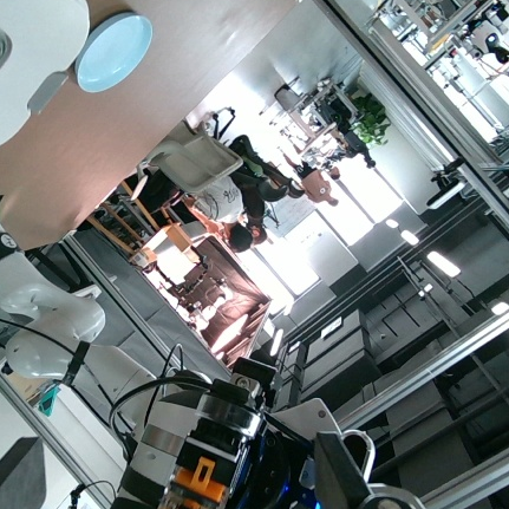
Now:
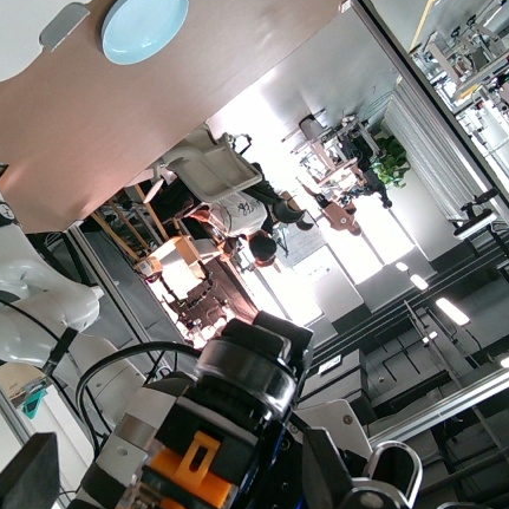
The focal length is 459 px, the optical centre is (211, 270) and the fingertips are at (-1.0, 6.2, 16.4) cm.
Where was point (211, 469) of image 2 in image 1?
[212, 478]
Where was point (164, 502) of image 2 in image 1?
[186, 501]
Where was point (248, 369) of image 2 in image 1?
[227, 413]
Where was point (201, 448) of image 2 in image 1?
[204, 467]
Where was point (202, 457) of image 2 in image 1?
[205, 472]
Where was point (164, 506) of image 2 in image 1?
[186, 504]
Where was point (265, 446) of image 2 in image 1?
[253, 449]
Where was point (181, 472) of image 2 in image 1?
[193, 483]
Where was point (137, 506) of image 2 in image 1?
[170, 505]
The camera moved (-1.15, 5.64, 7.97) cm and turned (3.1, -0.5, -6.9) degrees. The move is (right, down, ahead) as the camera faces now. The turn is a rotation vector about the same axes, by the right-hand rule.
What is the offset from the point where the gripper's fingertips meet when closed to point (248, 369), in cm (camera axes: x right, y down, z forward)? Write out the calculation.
In image 1: (227, 413)
Lens distortion: small
Without the rotation = (227, 413) rotated by (-3.1, 0.5, 6.9) degrees = (212, 442)
Parallax in y = 442 − 369 = 73 px
Pixels from centre = 442 − 270 = 172 px
Depth = (focal length × move down − pixels from centre × move ahead) ÷ parallax = (459 × 5.64 − 172 × 7.97) ÷ 73 = (2588.76 − 1370.84) ÷ 73 = 1217.92 ÷ 73 = 16.7 cm
Right of the camera = (x − centre x) × depth ÷ focal length = (248 − 211) × 16.7 ÷ 459 = 1.3 cm
Down from the camera = (y − centre y) × depth ÷ focal length = (369 − 270) × 16.7 ÷ 459 = 3.6 cm
Offset = (right, down, depth) − fingertips = (1.3, 3.6, 16.7) − (-1.0, 6.2, 16.4) = (2.3, -2.6, 0.3) cm
Between the fingers? no
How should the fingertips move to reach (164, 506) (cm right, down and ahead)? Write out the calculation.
In image 1: (186, 504)
Lens distortion: small, but there's too little parallax to triangulate reliably
Estimated depth ≈ 14.5 cm
Right of the camera = (x − centre x) × depth ÷ focal length = (164 − 211) × 14.5 ÷ 459 = -1.5 cm
Down from the camera = (y − centre y) × depth ÷ focal length = (506 − 270) × 14.5 ÷ 459 = 7.5 cm
Offset = (right, down, depth) − fingertips = (-1.5, 7.5, 14.5) − (-1.0, 6.2, 16.4) = (-0.5, 1.3, -1.9) cm
Between the fingers? maybe
